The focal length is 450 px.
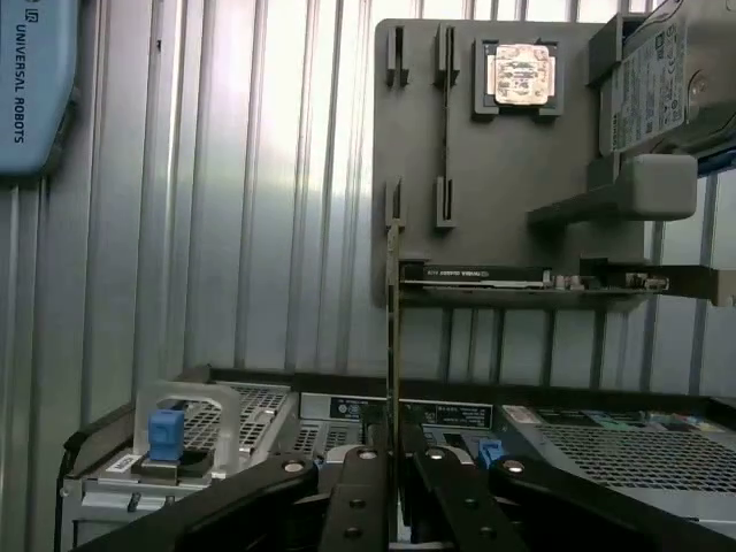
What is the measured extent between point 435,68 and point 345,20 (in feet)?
0.262

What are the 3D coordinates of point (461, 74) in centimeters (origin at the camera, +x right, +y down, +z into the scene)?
(7.1, -15.5, 33.7)

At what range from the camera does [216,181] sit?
346 millimetres

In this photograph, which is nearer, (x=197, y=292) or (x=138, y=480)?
(x=138, y=480)

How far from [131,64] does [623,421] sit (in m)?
0.447

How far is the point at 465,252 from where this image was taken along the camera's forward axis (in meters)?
0.340

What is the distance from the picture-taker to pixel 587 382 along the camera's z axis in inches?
13.89

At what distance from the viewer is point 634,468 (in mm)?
234

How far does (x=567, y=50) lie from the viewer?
33.9 cm

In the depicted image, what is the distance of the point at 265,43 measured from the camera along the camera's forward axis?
34.5cm

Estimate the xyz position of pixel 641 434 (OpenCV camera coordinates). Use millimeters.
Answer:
(177, 99, 290)

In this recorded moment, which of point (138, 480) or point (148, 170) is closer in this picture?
point (138, 480)

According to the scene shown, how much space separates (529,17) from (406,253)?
206mm

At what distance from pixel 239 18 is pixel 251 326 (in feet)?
0.774

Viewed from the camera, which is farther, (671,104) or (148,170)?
(148,170)

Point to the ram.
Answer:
[392, 335]

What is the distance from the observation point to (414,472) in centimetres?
10.6

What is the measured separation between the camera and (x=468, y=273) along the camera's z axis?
27.2 centimetres
